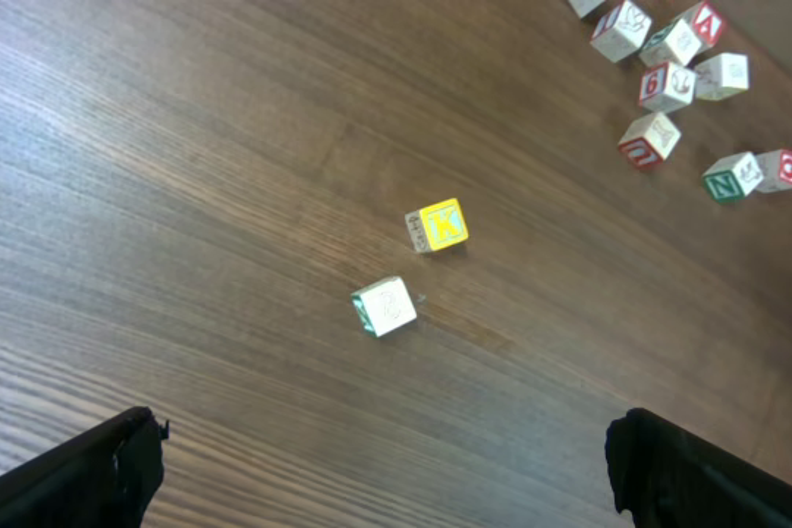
Prompt: Work out how far the baseball cube located at x=649, y=141 is from the yellow cube located at x=437, y=226. In cm, please.
Response: ~19.9 cm

Prompt: Estimate how far from the lens the yellow cube located at x=437, y=226 is. In cm, please.
Response: The depth is 32.2 cm.

Prompt: Width of the pale cube located at x=382, y=301 please. In cm, please.
Response: 3.4 cm, roughly.

